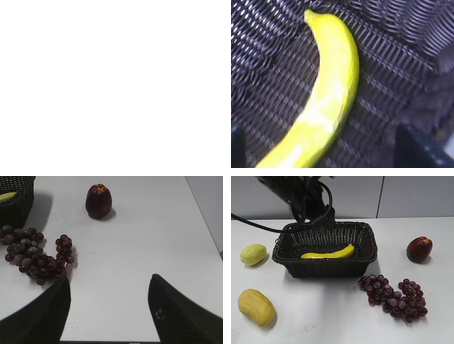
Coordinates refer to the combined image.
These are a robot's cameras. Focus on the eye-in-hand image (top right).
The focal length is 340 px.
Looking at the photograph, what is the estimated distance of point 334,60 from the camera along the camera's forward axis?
0.983 feet

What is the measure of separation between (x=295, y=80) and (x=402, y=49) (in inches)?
4.04

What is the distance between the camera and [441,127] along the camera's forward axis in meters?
0.221

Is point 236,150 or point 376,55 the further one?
point 376,55

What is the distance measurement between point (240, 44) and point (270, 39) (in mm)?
33

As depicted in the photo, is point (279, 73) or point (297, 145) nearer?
point (297, 145)

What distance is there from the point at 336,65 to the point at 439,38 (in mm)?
87

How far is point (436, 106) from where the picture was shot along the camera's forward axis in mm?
243

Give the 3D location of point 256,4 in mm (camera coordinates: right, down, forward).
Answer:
(-73, -67, 279)

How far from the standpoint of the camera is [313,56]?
324 mm

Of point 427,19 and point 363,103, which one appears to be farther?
point 363,103

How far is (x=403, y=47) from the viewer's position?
1.030 feet

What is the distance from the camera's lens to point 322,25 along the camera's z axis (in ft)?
1.024

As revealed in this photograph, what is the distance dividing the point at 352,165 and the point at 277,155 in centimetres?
6.4

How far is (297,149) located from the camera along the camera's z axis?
11.25 inches

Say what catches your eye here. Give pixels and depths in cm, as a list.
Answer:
- banana (321, 103): 29.4 cm
- basket (414, 19): 28.1 cm

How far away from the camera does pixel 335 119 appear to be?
0.289 metres

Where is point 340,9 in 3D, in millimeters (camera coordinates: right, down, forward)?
(-2, -73, 331)
